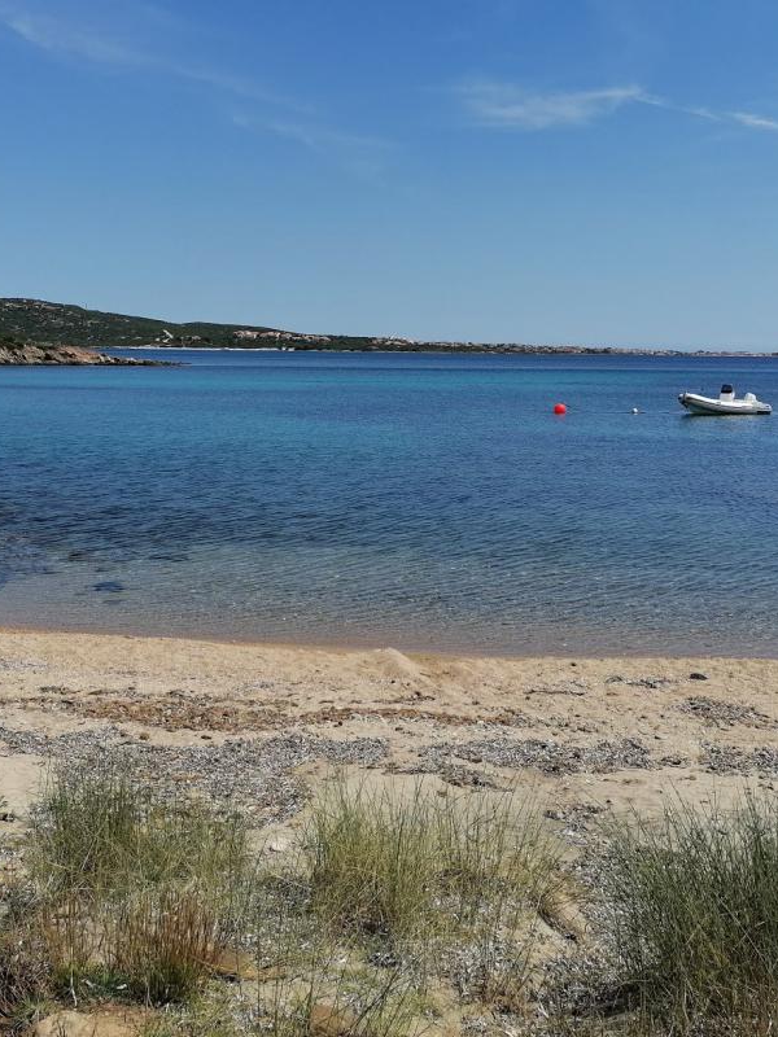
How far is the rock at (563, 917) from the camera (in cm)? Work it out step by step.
Endpoints: (543, 901), (588, 935)
True size ≈ 33.0 cm
Size in pixels = √((588 − 543)² + (935 − 901)²) = 56 px
Focal length ≈ 980 px
Depth = focal length × true size / size in pixels = 980 × 33.0 / 56 = 577.5 cm
